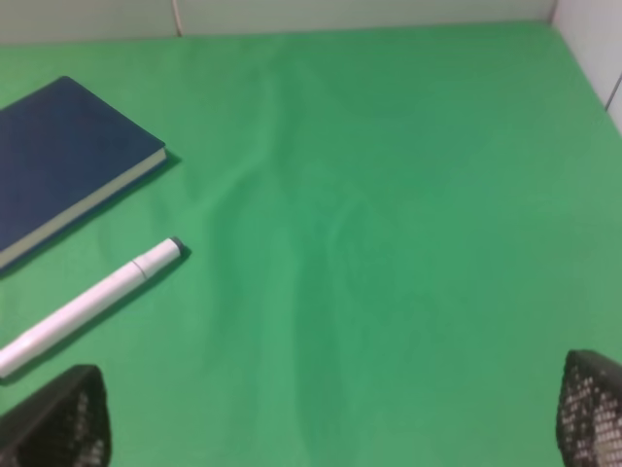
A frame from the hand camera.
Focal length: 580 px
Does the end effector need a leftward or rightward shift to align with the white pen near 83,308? Left, no doubt.
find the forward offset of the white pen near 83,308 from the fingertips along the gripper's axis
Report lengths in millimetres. About 257 mm.
